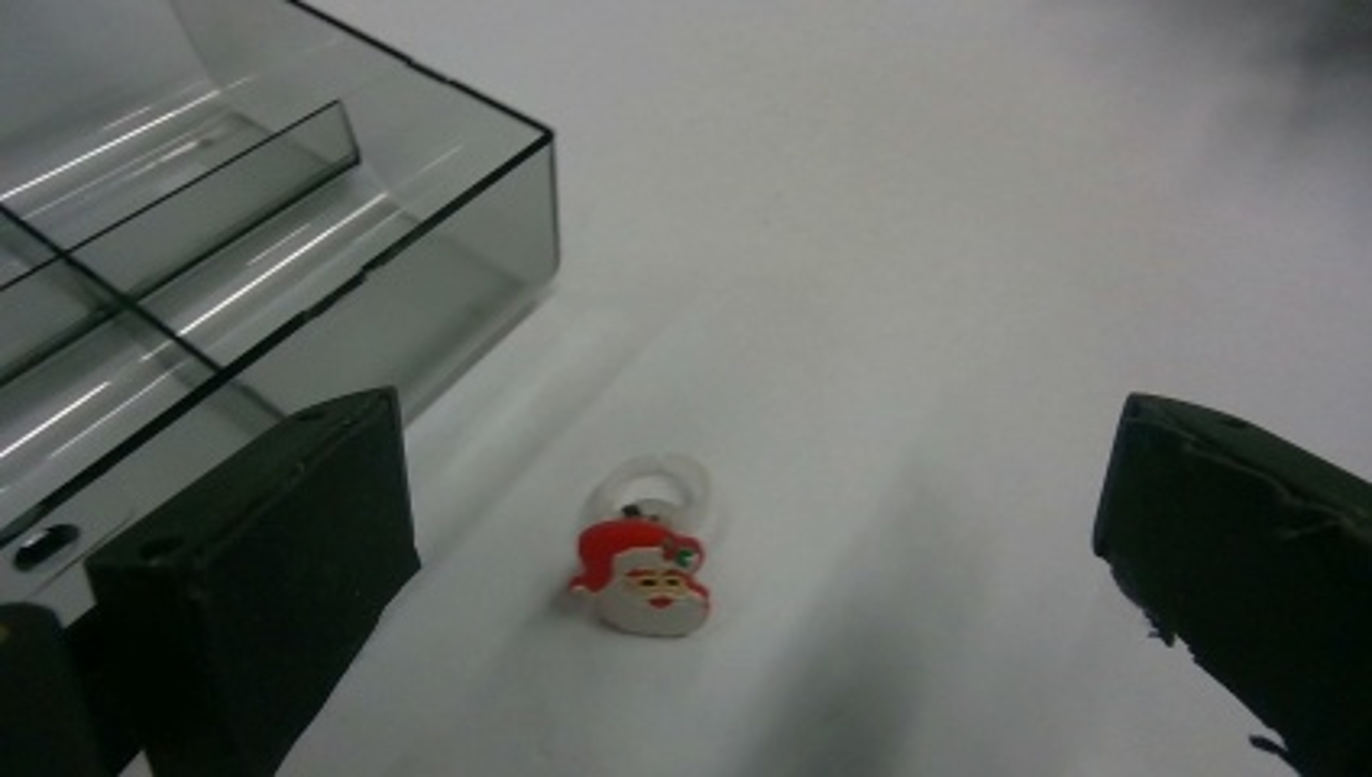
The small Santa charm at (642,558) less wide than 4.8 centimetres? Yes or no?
yes
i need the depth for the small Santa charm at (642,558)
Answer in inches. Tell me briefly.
The range from the camera to the small Santa charm at (642,558) is 4.2 inches.
